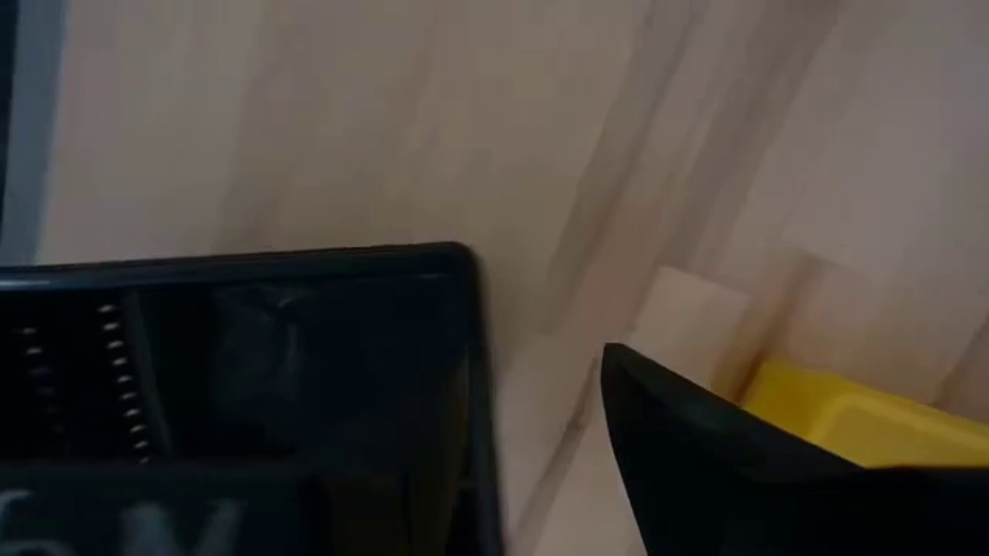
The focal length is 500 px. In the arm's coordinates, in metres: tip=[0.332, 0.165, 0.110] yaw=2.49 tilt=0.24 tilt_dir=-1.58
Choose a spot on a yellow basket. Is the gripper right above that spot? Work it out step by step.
Yellow basket: pixel (791, 386)
Spot straight below the gripper: (560, 283)
Error right in the image ≈ 0.087 m
Error up in the image ≈ -0.032 m
Image right, in the arm's axes = (cos(yaw), sin(yaw)) = (cos(2.49), sin(2.49)) = (-0.795, 0.606)
Image up, in the arm's axes = (-sin(yaw), cos(yaw)) = (-0.606, -0.795)
Move = error right × image right + error up × image up = 0.087 × (-0.795, 0.606) + (-0.032) × (-0.606, -0.795) = (-0.050, 0.078) m
Target = tip + move = (0.332, 0.165) + (-0.050, 0.078) = (0.282, 0.243) m
Length of the move = √((-0.050)² + 0.078²) = 0.093 m
Lined up (within 0.02 m)? 0.093 ≥ 0.02, so no
